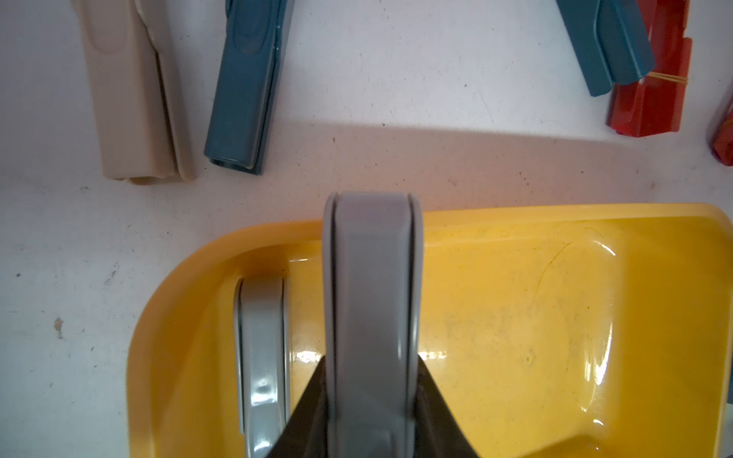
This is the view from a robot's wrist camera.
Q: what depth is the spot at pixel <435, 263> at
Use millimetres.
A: 191
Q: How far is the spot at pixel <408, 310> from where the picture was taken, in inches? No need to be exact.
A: 3
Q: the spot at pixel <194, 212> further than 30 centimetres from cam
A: no
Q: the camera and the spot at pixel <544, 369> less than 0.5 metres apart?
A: yes
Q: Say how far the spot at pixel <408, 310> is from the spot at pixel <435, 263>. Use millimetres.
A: 128
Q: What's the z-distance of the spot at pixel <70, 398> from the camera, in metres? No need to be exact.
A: 0.14
